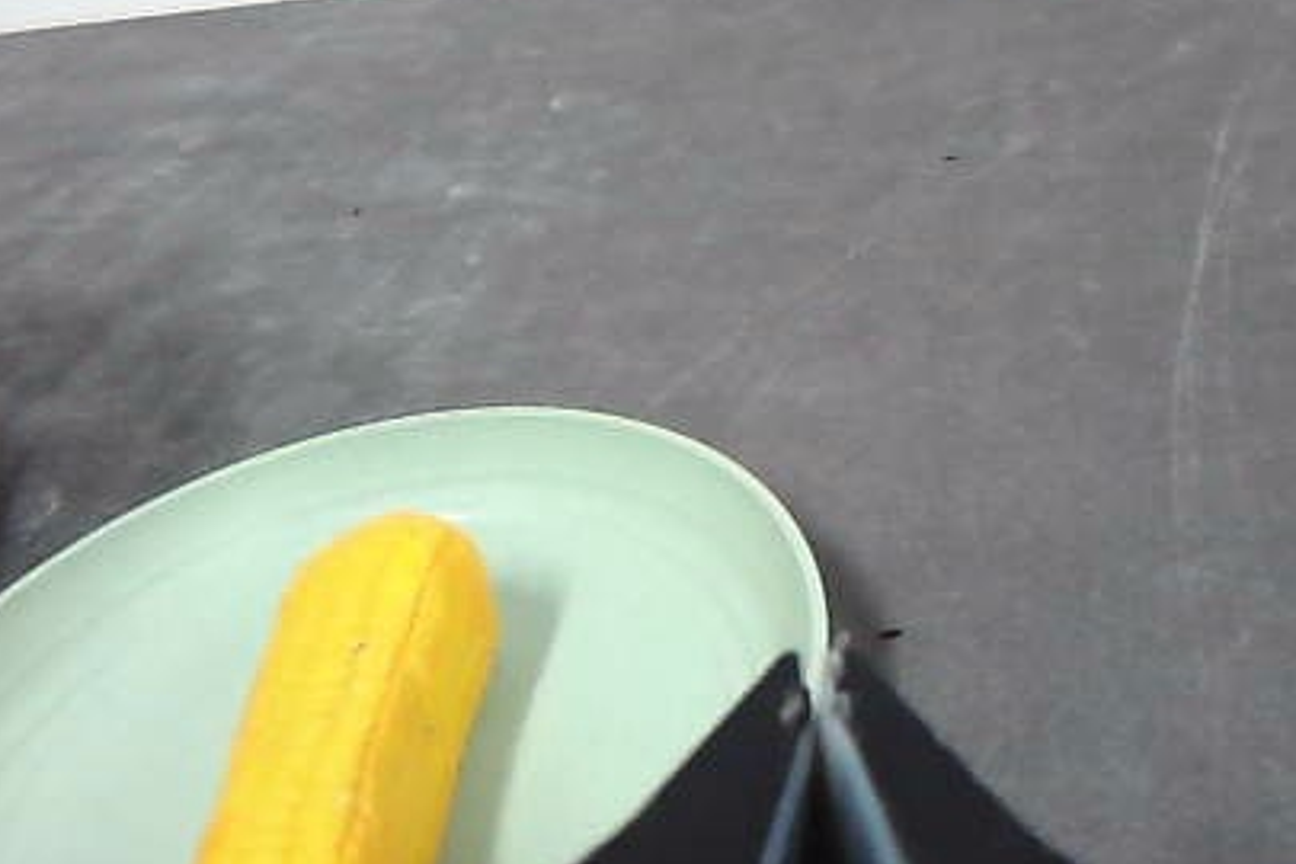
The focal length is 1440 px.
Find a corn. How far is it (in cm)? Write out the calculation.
Pixel: (334, 811)
Endpoints: (244, 722), (453, 784)
Size in pixels = √((453 − 244)² + (784 − 722)²) = 218 px
Physical size ≈ 3.9 cm
Depth = focal length × physical size / size in pixels = 1440 × 3.9 / 218 = 25.8 cm
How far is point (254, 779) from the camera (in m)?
0.25
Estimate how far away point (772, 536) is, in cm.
30.8
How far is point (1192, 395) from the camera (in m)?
0.37
